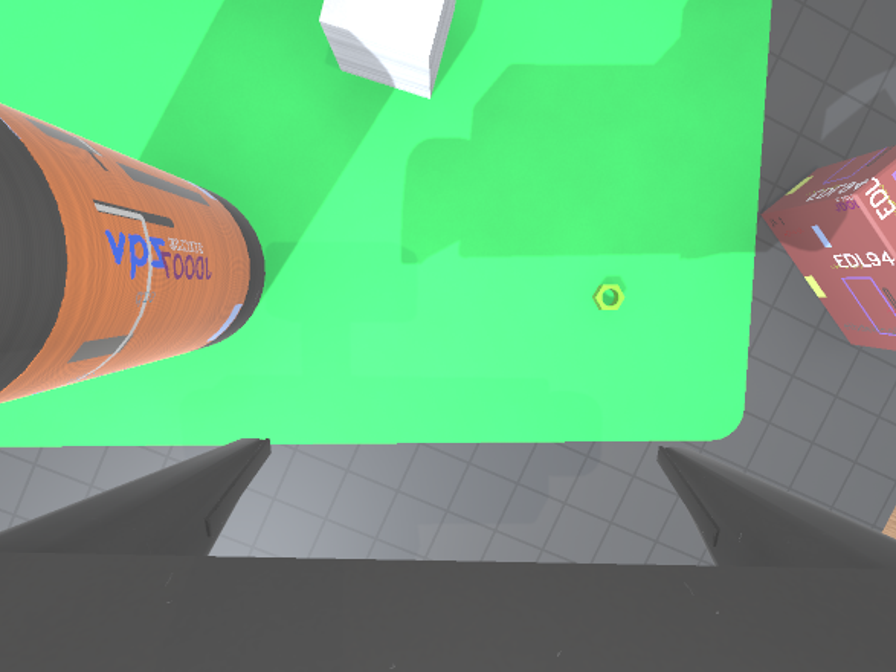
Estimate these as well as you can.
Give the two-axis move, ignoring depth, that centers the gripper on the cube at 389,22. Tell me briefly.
2.2 centimetres left and 10.3 centimetres up, then it's aligned.
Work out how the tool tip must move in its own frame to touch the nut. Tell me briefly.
To get to the nut: 5.7 centimetres right, 1.5 centimetres up and 7.8 centimetres forward.
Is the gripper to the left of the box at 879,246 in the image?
yes
